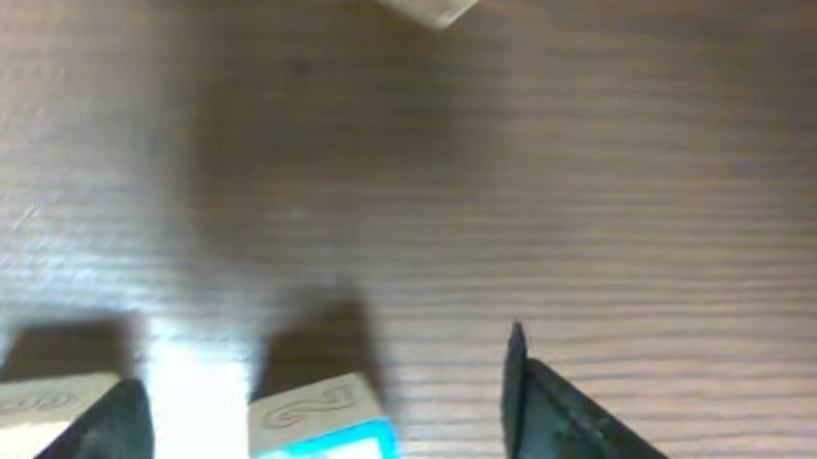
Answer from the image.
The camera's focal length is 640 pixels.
How much farther forward along the tool axis is the blue-faced cube at [319, 428] than the fingertips?
(A) 13 millimeters (B) 55 millimeters (C) 27 millimeters (D) 6 millimeters
C
Please check if the fingers are aligned to the blue-faced cube at [319, 428] within 45 millimeters.
(A) Yes (B) No
A
